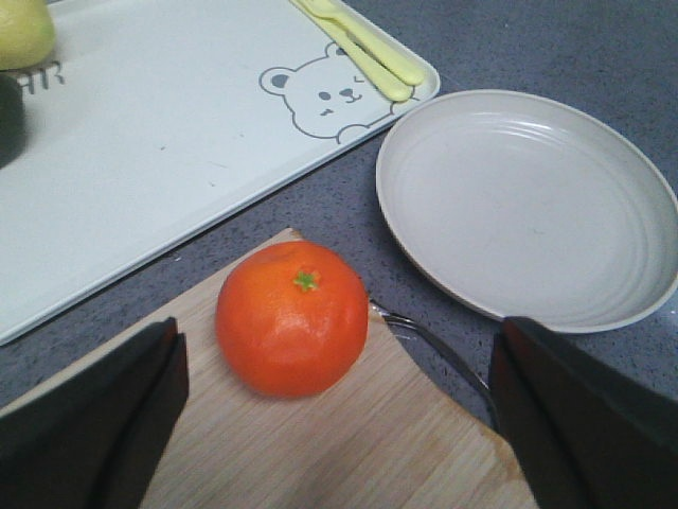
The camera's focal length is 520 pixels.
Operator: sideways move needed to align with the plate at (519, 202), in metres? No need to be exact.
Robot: 0.13 m right
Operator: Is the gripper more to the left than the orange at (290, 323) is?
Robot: no
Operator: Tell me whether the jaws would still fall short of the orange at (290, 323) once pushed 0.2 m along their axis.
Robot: no
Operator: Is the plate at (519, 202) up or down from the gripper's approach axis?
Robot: down
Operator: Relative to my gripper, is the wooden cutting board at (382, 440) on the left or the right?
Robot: right
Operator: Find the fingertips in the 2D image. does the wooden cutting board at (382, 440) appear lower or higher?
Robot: lower
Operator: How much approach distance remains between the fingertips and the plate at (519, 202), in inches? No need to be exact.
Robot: roughly 10 in
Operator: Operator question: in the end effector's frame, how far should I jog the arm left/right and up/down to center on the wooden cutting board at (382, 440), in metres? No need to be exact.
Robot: 0.02 m right and 0.10 m down
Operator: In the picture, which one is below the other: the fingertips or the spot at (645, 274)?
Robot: the fingertips
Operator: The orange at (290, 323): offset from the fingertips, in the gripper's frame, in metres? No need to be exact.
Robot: 0.02 m left, 0.04 m down and 0.10 m forward
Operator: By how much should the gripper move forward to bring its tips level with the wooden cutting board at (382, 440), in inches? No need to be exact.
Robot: roughly 4 in
